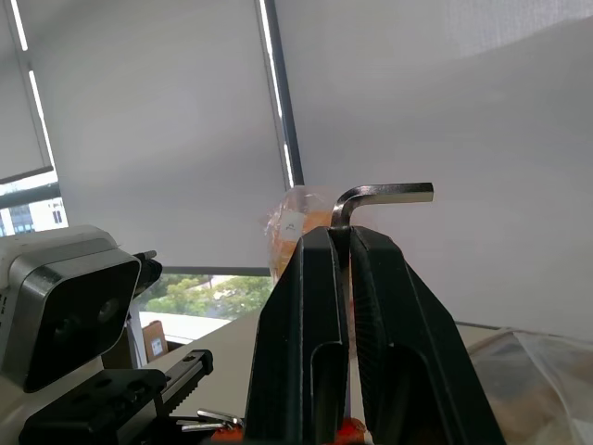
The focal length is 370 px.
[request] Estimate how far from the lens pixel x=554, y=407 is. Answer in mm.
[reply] About 331 millimeters
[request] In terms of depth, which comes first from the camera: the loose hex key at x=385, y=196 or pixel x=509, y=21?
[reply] The loose hex key at x=385, y=196
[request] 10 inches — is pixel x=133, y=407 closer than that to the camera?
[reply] Yep
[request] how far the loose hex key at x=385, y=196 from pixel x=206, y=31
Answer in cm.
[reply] About 89.2 centimeters
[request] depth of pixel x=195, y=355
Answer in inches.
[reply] About 7.7 inches
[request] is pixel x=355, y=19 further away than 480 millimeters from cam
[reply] Yep
